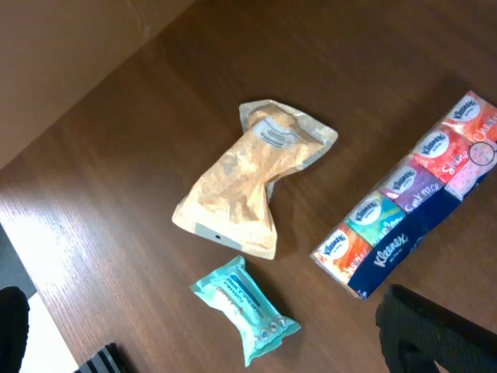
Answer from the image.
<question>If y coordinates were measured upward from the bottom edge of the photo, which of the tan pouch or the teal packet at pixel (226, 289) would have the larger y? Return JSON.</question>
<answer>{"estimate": "the tan pouch"}</answer>
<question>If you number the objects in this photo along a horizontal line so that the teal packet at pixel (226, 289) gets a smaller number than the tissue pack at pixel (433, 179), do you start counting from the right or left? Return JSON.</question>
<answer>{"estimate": "left"}</answer>
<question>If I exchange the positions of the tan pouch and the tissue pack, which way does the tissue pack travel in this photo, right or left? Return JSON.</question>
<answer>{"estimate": "left"}</answer>
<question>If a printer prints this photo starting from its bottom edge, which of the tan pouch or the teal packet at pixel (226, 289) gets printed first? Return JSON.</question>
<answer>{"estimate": "the teal packet"}</answer>
